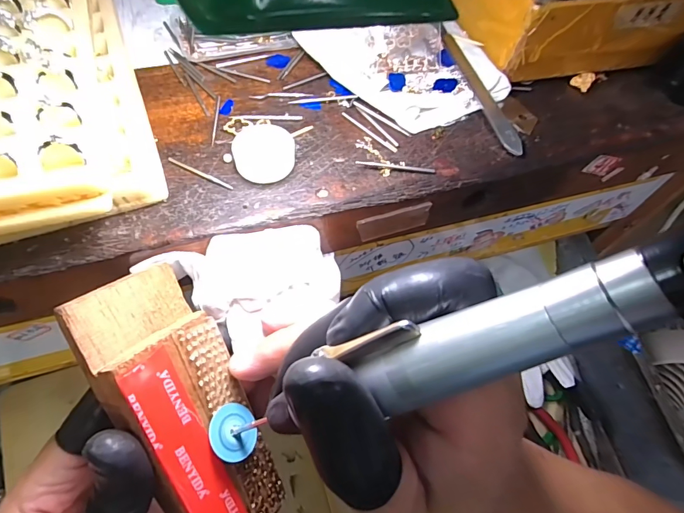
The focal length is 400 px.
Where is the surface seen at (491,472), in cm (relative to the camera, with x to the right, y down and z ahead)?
(4.3, 6.2, 11.6)

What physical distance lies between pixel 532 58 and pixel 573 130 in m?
0.051

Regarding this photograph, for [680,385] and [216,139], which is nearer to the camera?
[216,139]

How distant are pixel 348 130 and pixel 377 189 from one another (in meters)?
0.047

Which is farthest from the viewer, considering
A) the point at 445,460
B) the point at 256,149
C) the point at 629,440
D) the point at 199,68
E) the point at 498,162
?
the point at 629,440

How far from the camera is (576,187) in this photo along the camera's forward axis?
0.272m

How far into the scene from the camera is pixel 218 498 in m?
0.162

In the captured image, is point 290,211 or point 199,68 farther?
point 199,68

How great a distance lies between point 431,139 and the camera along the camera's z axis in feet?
0.784

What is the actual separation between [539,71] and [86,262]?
28.6cm

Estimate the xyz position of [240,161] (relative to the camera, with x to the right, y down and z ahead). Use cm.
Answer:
(-5.5, -5.1, 21.1)

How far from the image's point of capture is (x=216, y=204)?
0.203m

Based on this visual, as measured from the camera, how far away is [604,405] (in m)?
0.421

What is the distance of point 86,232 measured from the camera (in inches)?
7.42

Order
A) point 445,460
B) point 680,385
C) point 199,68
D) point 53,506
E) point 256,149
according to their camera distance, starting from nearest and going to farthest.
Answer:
point 445,460 < point 53,506 < point 256,149 < point 199,68 < point 680,385

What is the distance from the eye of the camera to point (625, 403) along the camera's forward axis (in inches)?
15.54

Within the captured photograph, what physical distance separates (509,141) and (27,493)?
289mm

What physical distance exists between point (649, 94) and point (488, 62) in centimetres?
10.9

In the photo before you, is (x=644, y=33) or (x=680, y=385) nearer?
(x=644, y=33)

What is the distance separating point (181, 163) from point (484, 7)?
21.7cm

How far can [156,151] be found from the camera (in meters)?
0.215

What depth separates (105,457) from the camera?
0.131 meters

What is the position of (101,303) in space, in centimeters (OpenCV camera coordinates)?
(-9.3, 1.8, 14.9)
